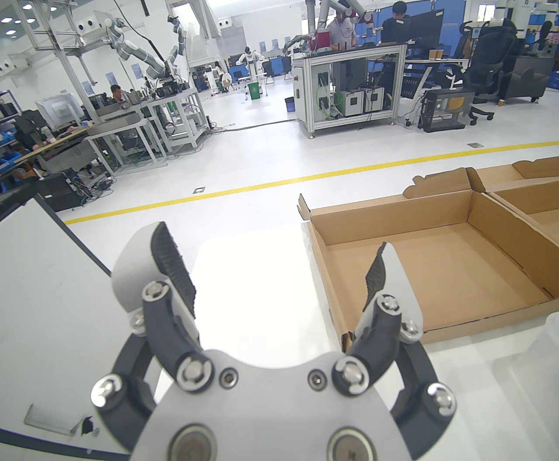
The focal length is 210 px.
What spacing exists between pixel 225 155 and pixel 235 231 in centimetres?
174.3

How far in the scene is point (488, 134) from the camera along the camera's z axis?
2.162m

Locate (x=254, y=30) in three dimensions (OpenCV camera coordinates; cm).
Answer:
(-49.5, -545.8, 531.9)

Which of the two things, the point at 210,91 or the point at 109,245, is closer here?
the point at 109,245

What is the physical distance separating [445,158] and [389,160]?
1.670 ft

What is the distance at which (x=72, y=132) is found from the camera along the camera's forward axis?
108.87 inches

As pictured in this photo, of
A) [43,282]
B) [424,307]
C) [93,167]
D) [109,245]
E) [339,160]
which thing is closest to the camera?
[424,307]

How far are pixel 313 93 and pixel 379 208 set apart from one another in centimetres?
283.4

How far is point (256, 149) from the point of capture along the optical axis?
2906 mm

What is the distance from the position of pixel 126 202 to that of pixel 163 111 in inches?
83.22

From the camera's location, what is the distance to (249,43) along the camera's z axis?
18.105 feet

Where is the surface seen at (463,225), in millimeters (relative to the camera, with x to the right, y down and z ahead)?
(369, -16, 387)

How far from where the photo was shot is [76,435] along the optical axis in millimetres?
328

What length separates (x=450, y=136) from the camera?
2.251 metres

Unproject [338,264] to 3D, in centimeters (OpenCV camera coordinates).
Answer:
(11.7, 5.5, 37.2)

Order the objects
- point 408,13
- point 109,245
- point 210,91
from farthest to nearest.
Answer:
point 210,91 → point 408,13 → point 109,245

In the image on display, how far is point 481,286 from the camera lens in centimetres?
29.0

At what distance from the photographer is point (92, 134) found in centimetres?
287.5

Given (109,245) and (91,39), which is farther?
(91,39)

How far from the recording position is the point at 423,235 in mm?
388

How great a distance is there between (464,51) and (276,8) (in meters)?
4.813

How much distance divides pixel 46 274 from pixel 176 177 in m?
2.586
